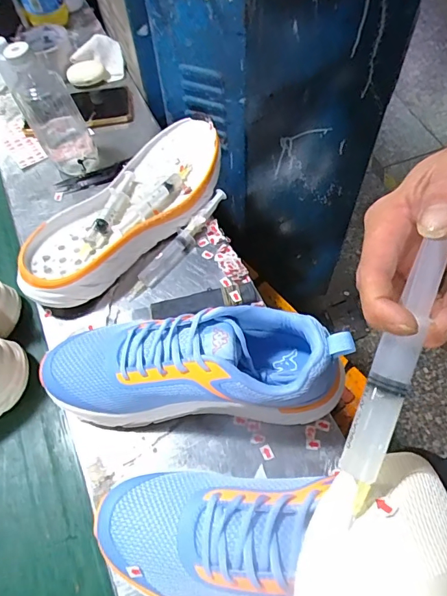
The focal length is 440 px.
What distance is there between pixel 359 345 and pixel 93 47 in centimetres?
95.3

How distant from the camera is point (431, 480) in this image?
255 mm

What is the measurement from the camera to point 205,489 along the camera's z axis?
0.337 meters

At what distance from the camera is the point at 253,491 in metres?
0.324

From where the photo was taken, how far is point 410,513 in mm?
238

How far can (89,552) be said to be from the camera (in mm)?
402

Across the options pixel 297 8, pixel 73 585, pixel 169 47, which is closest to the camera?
pixel 73 585

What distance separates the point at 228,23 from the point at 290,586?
1.878ft

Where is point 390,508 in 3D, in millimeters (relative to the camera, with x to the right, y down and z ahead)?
(92, 115, 238)

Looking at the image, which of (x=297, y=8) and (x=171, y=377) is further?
(x=297, y=8)

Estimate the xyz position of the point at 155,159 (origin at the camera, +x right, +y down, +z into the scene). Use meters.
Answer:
(-0.091, -0.185, 0.583)

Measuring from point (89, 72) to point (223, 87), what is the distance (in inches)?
11.06

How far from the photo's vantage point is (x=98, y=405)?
1.317 feet

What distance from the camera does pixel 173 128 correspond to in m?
0.590

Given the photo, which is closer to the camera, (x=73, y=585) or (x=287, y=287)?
(x=73, y=585)

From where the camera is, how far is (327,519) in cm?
24.7

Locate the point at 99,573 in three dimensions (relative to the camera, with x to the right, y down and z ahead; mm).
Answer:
(-112, 249, 393)

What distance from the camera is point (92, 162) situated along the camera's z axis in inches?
24.45

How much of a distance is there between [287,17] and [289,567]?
1.881 ft

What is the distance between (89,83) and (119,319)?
0.474 m

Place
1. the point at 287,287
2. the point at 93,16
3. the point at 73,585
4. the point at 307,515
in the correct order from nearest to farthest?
the point at 307,515 < the point at 73,585 < the point at 93,16 < the point at 287,287

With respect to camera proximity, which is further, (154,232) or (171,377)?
(154,232)

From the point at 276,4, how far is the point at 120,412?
0.490 m
